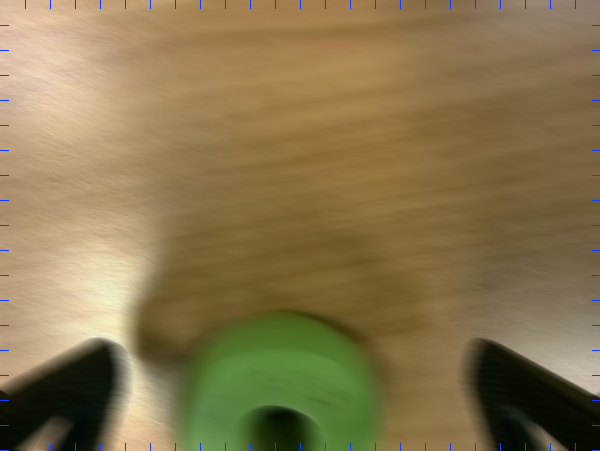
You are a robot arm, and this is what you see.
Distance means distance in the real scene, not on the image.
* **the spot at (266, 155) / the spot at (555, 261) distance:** 8.9 cm
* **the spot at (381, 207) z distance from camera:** 10.1 cm
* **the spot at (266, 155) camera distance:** 9.8 cm
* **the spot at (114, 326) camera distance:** 10.3 cm
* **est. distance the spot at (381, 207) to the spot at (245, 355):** 5.3 cm
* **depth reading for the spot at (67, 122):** 9.4 cm
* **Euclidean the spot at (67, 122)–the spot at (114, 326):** 5.7 cm
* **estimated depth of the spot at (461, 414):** 11.2 cm
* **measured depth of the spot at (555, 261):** 10.6 cm
